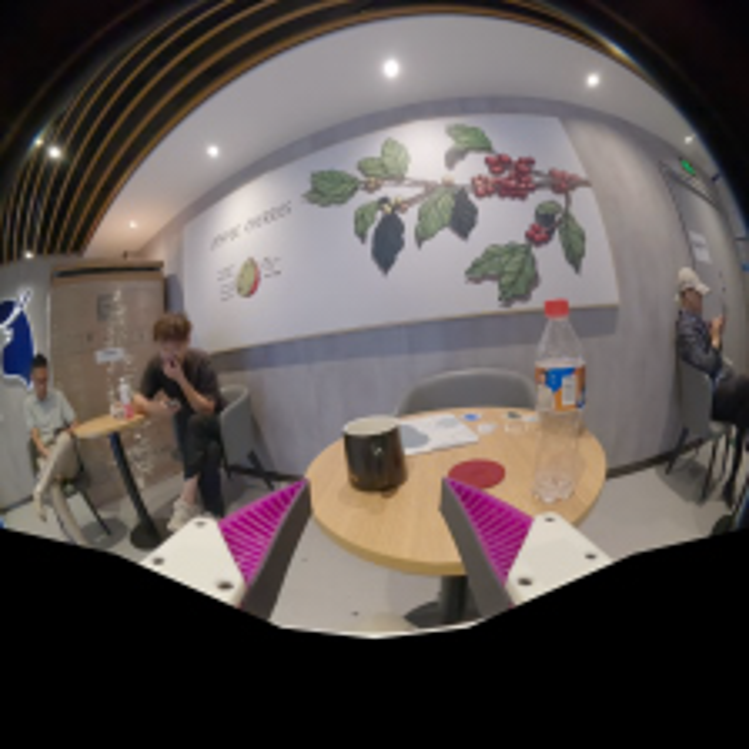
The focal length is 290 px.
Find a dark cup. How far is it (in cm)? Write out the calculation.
Pixel: (372, 456)
Edges: (346, 453), (402, 453)
Apparent span = 402 − 346 = 56 px
Actual span ≈ 8.6 cm
Depth = focal length × actual span ÷ apparent span = 290 × 8.6 ÷ 56 = 44.5 cm
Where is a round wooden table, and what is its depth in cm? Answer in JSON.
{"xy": [376, 509], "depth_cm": 38.0}
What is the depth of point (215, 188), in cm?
173.6
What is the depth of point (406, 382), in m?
1.63
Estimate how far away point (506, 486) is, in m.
0.37
